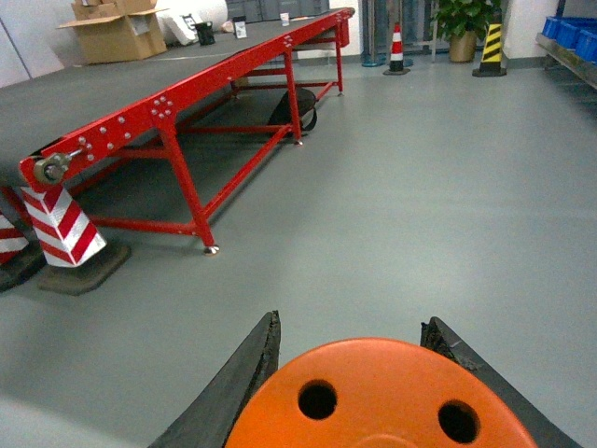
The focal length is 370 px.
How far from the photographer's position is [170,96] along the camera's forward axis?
4.943 ft

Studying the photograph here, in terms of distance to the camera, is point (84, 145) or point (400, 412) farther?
point (84, 145)

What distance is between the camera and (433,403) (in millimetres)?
61

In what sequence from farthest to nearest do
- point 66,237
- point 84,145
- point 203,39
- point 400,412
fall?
1. point 203,39
2. point 66,237
3. point 84,145
4. point 400,412

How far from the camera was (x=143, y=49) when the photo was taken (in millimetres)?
2310

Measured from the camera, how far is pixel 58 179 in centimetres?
106.3

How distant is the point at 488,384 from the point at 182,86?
172.7cm

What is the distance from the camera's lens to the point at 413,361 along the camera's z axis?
0.208 ft

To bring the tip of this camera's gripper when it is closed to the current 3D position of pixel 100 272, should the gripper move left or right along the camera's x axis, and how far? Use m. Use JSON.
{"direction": "left", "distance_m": 1.017}

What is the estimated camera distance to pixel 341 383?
0.065m

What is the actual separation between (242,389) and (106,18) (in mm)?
2713

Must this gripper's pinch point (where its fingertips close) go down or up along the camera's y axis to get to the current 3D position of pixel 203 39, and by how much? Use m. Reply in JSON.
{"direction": "up", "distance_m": 1.325}

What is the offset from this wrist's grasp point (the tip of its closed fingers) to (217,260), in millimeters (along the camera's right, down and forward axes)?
(-441, 123, 1757)

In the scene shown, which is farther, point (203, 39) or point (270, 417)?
point (203, 39)

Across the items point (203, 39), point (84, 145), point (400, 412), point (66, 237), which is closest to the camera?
point (400, 412)

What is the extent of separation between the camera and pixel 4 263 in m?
1.904

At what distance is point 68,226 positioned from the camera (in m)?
1.743

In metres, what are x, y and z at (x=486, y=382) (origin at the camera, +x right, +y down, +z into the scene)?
(0.034, 0.028, 0.069)

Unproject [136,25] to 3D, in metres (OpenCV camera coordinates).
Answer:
(-1.020, -1.255, 2.248)

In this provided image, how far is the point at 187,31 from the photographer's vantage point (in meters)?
2.640

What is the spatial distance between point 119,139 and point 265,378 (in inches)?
55.60

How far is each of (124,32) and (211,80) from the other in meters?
0.922

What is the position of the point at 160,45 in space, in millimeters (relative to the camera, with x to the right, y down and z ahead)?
(-949, -1235, 2447)

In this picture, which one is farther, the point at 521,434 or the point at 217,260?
the point at 217,260

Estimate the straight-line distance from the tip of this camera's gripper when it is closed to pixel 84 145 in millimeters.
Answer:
1289
